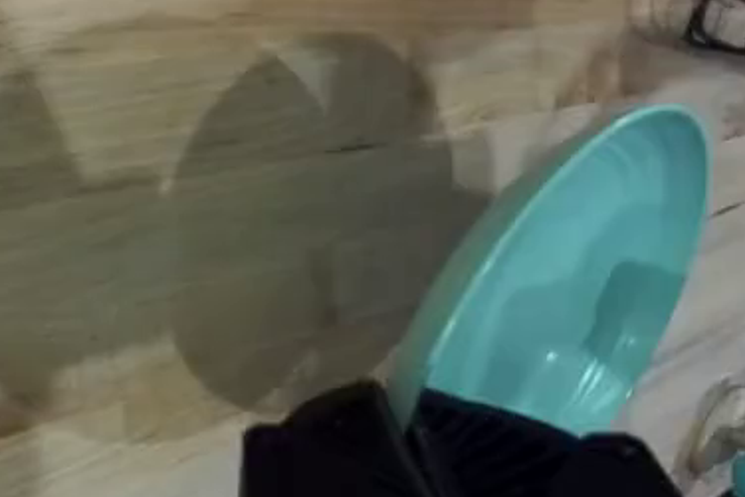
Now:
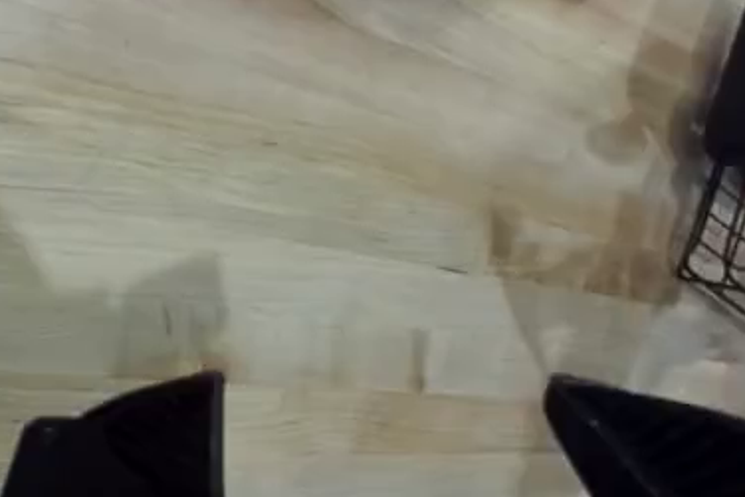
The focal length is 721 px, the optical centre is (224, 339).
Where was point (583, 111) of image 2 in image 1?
out of view
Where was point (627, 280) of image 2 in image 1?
[615, 74]
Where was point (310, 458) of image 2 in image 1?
[185, 466]
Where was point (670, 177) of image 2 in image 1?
out of view
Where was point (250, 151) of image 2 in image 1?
out of view
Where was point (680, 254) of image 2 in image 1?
[691, 8]
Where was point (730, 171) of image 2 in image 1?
out of view
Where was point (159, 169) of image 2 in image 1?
out of view
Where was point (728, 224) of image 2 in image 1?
out of view
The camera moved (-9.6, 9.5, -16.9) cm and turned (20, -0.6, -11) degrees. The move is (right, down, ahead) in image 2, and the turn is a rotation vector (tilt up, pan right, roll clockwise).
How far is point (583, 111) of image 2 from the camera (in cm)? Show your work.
Match in image 1: out of view, so can't triangulate
Depth by eye ~ 56.7 cm
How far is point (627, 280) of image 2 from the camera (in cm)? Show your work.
Match in image 1: (615, 74)
Lens distortion: small
Without the rotation = (615, 74) rotated by (-20, 0.6, 11) degrees = (625, 410)
Parallax in y = 410 - 280 = 130 px
Pixels from centre = 410 - 339 = 71 px
Depth = (focal length * move down - pixels from centre * move ahead) / parallax = (721 * 9.5 - 71 * (-16.9)) / 130 = (6849.5 - (-1199.9)) / 130 = 8049.4 / 130 = 61.9 cm
